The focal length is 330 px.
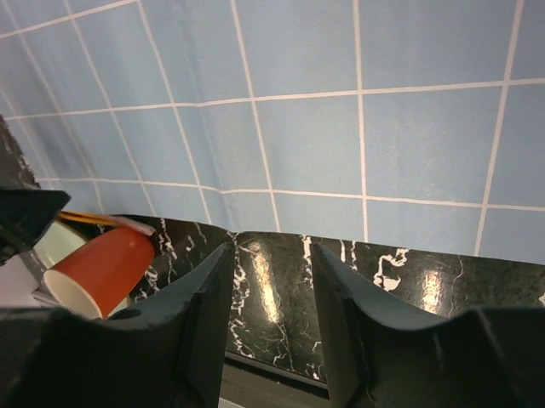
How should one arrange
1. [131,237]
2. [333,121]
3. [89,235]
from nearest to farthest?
[333,121], [131,237], [89,235]

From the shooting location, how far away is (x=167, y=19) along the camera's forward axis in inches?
9.95

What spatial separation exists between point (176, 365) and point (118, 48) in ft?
0.989

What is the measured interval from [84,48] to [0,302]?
666 mm

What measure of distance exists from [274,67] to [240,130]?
62 millimetres

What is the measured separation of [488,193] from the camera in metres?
0.224

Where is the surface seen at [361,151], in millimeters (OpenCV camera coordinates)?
(63, -41, 245)

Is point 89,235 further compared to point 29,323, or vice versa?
point 89,235

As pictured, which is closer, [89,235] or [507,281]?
[507,281]

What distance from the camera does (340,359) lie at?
0.292 ft

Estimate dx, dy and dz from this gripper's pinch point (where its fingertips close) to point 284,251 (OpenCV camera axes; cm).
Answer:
(1.1, 2.4, 18.7)

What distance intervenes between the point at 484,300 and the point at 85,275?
1.253ft

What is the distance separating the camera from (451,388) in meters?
0.040

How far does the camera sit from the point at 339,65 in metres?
0.220

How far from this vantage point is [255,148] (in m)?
0.283

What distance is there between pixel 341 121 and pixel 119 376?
221 mm

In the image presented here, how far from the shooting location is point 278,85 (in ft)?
0.801

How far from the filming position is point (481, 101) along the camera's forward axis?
0.197 meters

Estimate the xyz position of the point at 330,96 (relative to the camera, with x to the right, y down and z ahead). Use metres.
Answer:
(0.038, -0.078, 0.233)

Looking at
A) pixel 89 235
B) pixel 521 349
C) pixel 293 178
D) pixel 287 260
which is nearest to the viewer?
pixel 521 349

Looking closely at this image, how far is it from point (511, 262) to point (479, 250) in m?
0.023

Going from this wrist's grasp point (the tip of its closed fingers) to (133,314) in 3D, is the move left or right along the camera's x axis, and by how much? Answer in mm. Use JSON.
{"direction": "left", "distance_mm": 30}

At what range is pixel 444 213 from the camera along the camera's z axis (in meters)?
0.245

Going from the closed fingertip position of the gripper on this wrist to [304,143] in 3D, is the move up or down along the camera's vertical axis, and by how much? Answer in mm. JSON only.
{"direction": "up", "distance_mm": 70}

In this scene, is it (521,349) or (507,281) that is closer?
(521,349)

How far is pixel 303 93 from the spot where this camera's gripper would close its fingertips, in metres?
0.138

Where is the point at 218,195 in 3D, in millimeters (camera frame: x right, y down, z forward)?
(-57, -12, 332)
